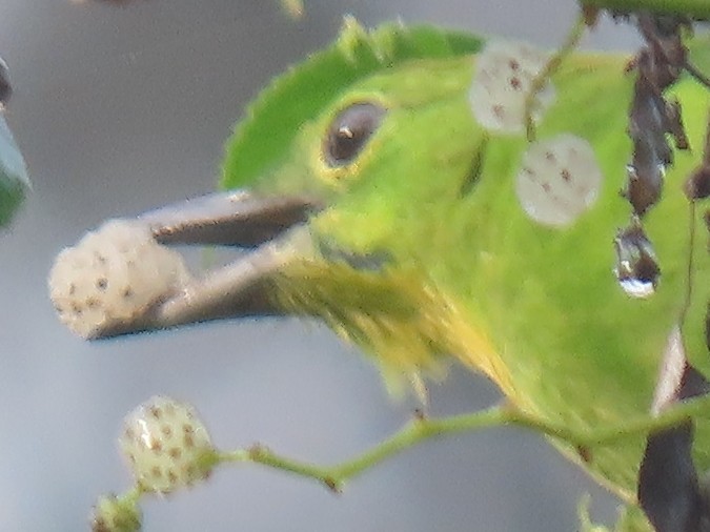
what is distance of the water droplet located at (635, 262) to the camera
Measure in inches. Answer in JSON. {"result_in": 4.4}
what is distance of the green stem located at (549, 73) to the camera
Measure in inches. Answer in JSON. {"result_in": 4.5}
what is distance of the speckled white fruit located at (113, 277) to the camera
Measure in inches. Answer in JSON. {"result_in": 5.7}
what is distance of the surface at (269, 280) to the camera
Measure in inches. Answer in JSON. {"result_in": 6.0}
what is distance of the surface at (516, 96) to the camera
Measure in inches. Answer in JSON. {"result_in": 4.5}
what is distance of the surface at (328, 80) to the camera
Measure in inches. Answer in JSON. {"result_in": 6.6}
The surface at (473, 278) closer than 10 inches to the lens? Answer in JSON. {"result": true}
Q: distance between the water droplet located at (635, 262) and the speckled white fruit located at (113, 277)? Measure in inches. Answer in JSON. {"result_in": 2.0}
